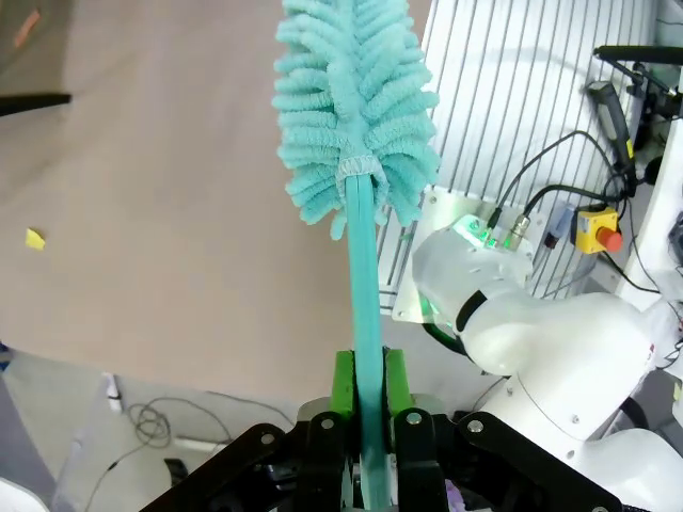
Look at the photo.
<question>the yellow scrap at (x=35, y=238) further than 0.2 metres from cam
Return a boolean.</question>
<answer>True</answer>
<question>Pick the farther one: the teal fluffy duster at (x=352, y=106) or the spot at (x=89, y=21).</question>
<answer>It's the spot at (x=89, y=21).</answer>
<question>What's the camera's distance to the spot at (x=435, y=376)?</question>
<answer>173.2 centimetres.</answer>
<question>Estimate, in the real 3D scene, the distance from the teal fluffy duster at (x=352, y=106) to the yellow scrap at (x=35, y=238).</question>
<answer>That's roughly 50.3 centimetres.</answer>
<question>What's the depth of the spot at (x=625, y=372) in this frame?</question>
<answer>26.4 centimetres.</answer>
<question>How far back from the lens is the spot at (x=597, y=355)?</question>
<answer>It's about 28.0 centimetres away.</answer>
